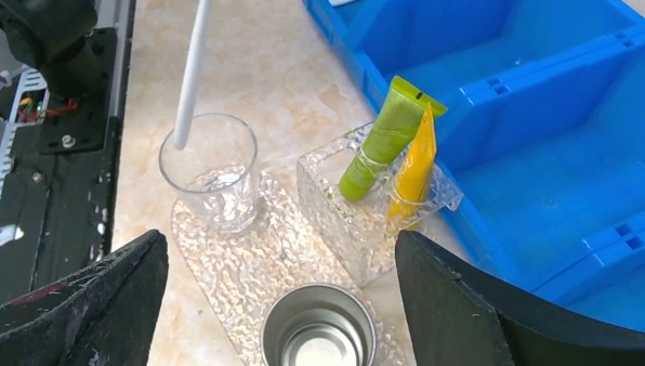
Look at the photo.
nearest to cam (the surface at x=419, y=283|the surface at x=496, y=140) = surface at x=419, y=283
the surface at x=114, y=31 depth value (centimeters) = 59.8
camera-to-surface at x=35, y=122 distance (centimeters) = 51.7
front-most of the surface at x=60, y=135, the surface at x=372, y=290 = surface at x=372, y=290
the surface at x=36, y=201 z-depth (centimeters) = 46.0
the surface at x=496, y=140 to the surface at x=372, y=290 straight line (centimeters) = 18.5
